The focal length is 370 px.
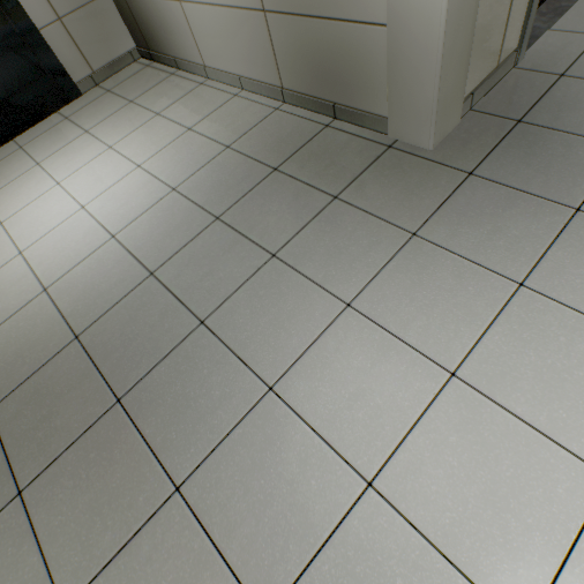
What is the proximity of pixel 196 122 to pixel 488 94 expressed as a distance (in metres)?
2.07

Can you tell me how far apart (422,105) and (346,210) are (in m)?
0.67

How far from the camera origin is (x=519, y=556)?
3.66ft

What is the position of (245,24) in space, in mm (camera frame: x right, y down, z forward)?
(-323, -1836, 2442)

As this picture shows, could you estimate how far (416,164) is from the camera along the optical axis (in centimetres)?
207

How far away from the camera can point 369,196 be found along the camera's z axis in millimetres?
2014

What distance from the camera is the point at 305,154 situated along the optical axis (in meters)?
2.34

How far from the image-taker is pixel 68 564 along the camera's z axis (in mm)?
1347

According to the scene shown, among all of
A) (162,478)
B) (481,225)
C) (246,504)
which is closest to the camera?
(246,504)

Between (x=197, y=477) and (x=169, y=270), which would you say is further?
(x=169, y=270)

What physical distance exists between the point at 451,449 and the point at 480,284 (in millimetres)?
692

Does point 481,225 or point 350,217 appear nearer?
point 481,225

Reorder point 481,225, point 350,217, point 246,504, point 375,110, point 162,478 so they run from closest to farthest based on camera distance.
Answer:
point 246,504 → point 162,478 → point 481,225 → point 350,217 → point 375,110

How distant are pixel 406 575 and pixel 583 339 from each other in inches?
39.9

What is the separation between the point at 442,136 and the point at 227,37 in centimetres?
177

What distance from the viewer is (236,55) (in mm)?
2756

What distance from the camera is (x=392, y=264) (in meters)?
1.74

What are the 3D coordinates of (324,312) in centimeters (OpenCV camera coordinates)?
(15, 9, 168)

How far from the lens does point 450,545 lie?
116 cm

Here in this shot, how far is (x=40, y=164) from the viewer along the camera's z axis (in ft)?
10.0

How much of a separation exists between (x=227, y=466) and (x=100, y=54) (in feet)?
13.7

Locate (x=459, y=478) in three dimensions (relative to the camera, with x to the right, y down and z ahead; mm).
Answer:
(542, 601, 1246)
